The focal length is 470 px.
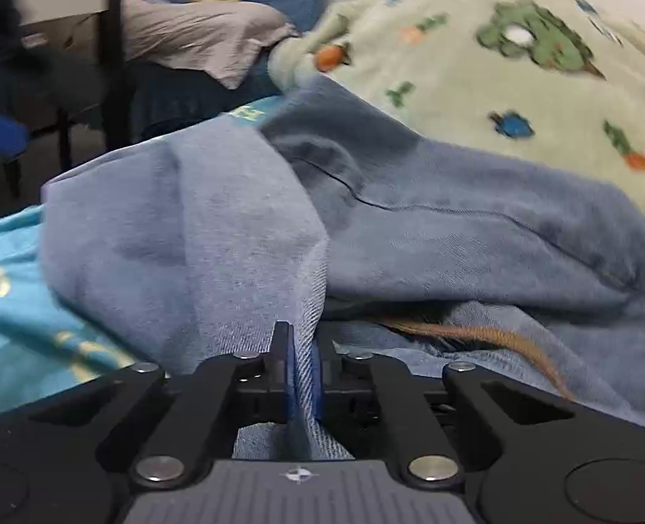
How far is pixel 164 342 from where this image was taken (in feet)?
0.754

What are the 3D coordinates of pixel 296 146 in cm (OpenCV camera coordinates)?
(-1.6, -7.3, 28.9)

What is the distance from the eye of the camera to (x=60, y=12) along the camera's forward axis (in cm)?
61.0

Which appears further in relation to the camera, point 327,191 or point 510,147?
point 510,147

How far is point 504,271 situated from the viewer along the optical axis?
0.858ft

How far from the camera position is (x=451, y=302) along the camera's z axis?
0.255m

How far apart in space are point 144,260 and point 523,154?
1.376 ft

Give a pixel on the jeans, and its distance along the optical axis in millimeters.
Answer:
(454, 212), 284 millimeters

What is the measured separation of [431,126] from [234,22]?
544mm

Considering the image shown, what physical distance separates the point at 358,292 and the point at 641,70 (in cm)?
66.5

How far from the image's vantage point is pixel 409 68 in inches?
23.27

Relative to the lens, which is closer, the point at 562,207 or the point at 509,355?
the point at 509,355

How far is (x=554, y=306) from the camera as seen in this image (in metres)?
0.269

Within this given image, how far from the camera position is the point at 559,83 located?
0.521 m

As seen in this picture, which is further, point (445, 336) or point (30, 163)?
point (30, 163)

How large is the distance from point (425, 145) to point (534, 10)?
0.476 meters

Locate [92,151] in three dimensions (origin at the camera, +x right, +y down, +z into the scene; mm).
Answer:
(-794, -372, 1438)

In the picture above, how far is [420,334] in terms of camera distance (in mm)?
248
